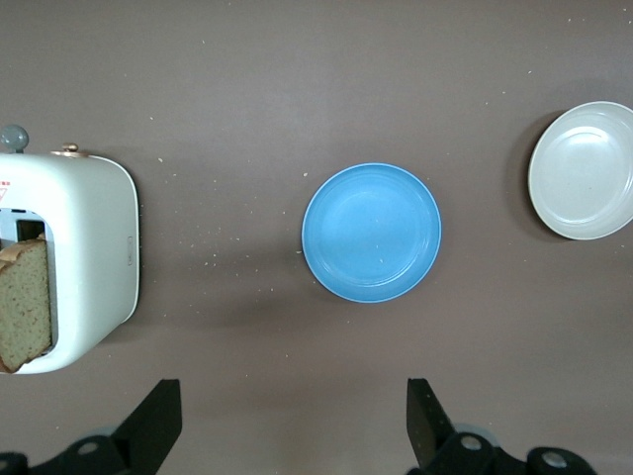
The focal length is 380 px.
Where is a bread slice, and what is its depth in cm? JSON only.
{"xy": [25, 302], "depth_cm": 34.6}
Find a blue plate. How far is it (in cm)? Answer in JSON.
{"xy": [372, 225], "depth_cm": 55.3}
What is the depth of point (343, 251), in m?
0.555
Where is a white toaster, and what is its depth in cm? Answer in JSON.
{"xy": [71, 195], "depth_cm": 36.8}
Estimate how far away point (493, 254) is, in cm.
58.4
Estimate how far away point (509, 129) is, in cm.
55.2
